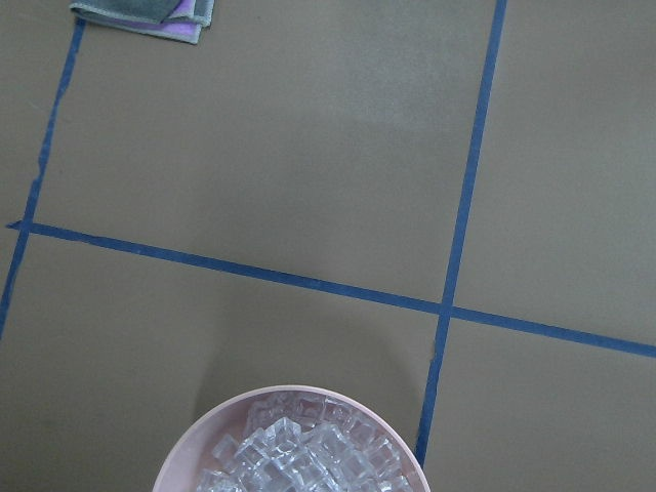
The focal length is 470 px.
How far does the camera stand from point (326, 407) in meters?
0.378

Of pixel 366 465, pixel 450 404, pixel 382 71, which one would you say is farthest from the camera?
pixel 382 71

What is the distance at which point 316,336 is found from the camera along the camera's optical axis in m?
0.431

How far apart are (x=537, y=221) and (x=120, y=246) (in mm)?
389

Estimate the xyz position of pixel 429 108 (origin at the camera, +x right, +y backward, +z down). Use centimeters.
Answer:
(9.5, -44.8, -12.9)

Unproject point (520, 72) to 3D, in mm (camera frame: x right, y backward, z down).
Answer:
(181, -448, -163)

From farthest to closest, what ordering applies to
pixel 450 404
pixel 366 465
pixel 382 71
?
pixel 382 71, pixel 450 404, pixel 366 465

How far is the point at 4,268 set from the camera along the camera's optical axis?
44.9 cm

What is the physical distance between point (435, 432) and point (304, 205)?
235 millimetres

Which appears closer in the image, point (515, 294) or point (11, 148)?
point (515, 294)

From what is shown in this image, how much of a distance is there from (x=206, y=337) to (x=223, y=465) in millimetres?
111

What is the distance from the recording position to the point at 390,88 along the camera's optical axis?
17.79 inches

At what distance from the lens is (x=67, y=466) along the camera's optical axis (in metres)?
0.428

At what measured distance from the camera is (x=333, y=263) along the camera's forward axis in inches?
17.23

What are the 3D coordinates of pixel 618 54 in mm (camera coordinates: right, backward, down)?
(273, -446, -179)

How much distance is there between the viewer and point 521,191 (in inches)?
17.22

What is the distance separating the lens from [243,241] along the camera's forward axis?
44.3cm

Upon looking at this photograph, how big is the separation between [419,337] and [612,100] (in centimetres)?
28.5

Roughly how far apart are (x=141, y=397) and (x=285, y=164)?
0.251m

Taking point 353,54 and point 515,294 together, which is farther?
point 353,54

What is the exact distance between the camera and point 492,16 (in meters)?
0.455

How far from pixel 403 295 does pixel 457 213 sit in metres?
0.091
